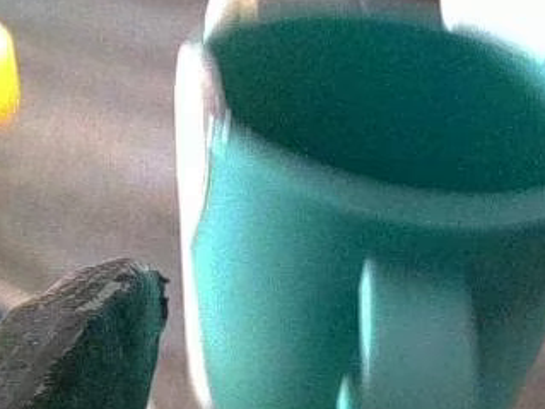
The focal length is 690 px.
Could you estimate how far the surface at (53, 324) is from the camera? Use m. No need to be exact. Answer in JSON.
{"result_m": 0.08}
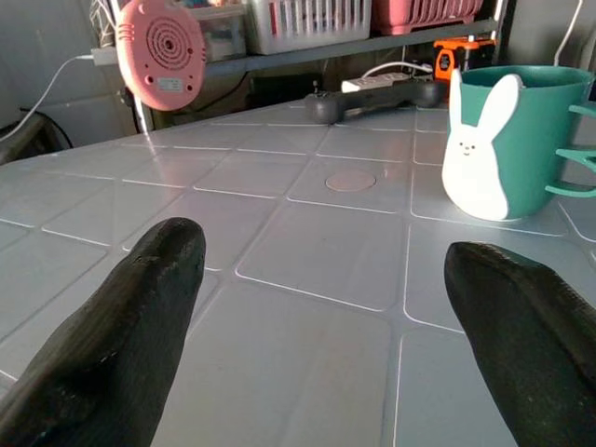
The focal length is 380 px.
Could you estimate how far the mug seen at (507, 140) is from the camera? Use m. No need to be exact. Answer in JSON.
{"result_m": 0.23}
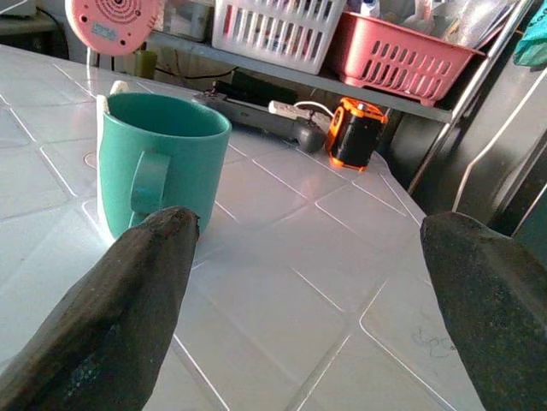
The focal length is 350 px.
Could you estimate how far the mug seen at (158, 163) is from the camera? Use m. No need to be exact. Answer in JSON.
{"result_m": 0.18}
